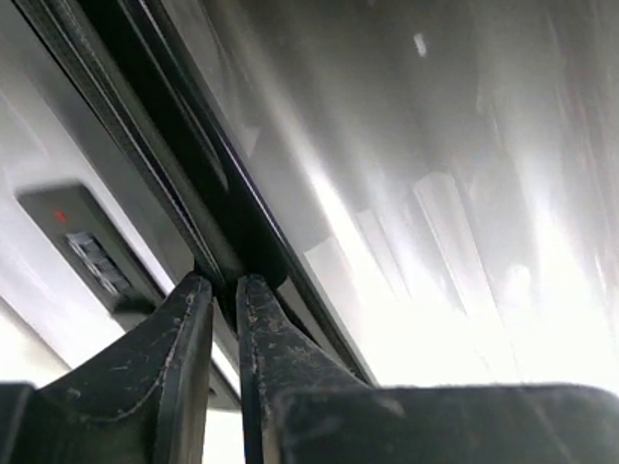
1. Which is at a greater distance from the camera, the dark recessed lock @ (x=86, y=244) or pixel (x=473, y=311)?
Pixel (x=473, y=311).
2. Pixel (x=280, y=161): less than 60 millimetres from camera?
No.
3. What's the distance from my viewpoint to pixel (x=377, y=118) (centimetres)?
12.8 centimetres.
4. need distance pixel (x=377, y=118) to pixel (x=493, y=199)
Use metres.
0.038 metres.
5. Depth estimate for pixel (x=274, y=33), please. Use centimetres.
11.4 centimetres.
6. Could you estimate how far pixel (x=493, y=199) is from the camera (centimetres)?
14.6 centimetres.
